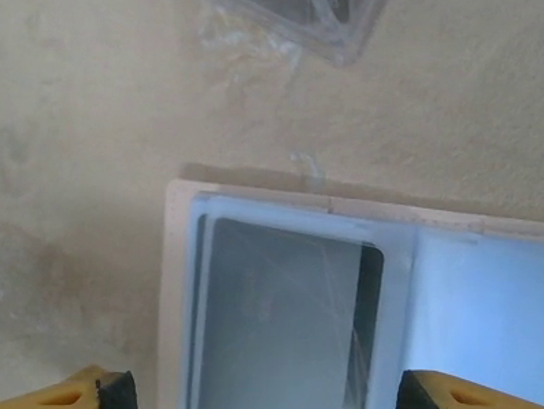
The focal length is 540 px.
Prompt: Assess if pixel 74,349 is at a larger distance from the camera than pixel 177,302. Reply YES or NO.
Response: YES

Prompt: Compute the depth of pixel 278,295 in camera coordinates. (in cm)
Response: 15.8 centimetres

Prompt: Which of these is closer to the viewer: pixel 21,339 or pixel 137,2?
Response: pixel 137,2

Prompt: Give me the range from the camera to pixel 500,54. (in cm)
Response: 13.7 centimetres

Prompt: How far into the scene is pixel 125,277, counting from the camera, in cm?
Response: 20.8 centimetres

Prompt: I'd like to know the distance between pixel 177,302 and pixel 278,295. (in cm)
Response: 5.2 centimetres

